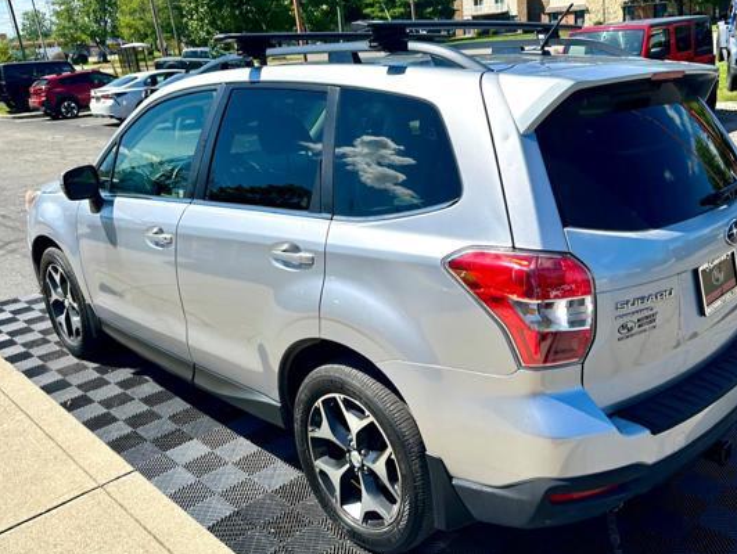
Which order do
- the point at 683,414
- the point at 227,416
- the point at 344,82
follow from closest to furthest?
the point at 683,414 < the point at 344,82 < the point at 227,416

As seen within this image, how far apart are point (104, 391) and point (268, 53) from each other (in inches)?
91.1

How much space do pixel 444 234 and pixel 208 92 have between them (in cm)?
166

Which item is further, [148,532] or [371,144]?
[148,532]

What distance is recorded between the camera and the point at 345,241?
2.46m

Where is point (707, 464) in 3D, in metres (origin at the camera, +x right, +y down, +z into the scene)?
(1.55, 0.86, 3.19)

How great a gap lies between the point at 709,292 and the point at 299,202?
4.96 ft

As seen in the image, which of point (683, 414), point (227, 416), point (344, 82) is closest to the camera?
point (683, 414)

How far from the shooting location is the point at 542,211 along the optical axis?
207 cm

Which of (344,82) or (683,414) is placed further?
(344,82)

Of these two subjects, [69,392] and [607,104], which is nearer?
[607,104]

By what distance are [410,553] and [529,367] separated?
113 cm

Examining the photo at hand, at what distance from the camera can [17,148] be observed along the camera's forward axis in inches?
728

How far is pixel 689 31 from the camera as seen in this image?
45.1 feet

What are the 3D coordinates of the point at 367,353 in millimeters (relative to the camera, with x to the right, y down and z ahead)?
(-2, 261, 2412)

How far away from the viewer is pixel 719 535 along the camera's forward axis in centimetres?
272

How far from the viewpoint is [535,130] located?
215 cm

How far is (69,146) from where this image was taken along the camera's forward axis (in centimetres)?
1802

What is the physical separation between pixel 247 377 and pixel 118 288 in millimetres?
1176

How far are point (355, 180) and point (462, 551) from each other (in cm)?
149

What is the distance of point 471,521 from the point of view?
2.41 meters

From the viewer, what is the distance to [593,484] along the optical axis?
2099mm

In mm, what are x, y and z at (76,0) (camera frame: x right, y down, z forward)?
(-27094, -25721, 66876)
